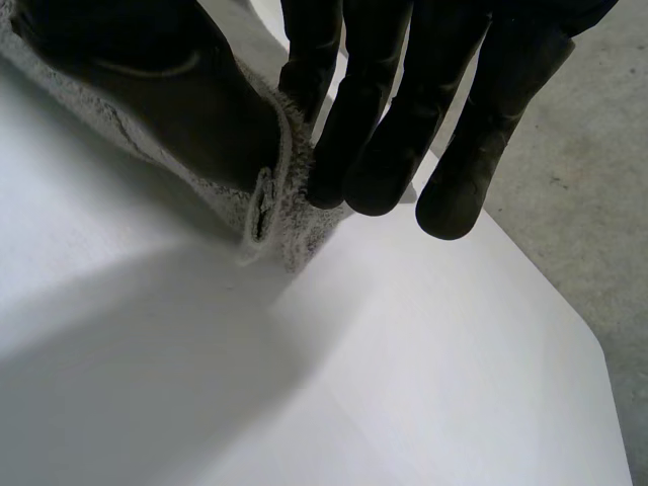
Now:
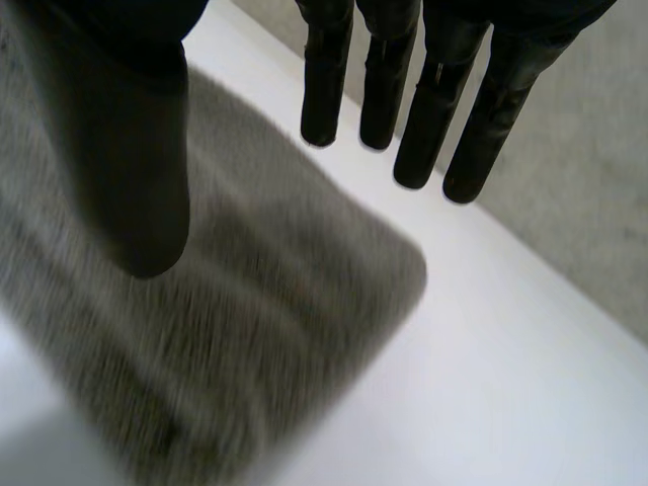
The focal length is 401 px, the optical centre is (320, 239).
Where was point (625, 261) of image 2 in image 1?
[547, 206]
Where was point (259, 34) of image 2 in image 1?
out of view
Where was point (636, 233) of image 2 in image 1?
[560, 179]
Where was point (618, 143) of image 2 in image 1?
[556, 89]
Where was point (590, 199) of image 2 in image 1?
[525, 144]
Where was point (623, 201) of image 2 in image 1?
[553, 148]
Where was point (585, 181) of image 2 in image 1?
[523, 126]
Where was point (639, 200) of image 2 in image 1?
[567, 148]
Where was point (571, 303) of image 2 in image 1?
[490, 238]
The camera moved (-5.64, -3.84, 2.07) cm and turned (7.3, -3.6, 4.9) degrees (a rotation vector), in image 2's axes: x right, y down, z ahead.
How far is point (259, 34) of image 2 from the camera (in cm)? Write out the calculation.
In image 1: out of view, so can't triangulate
Estimated depth ≈ 74.6 cm
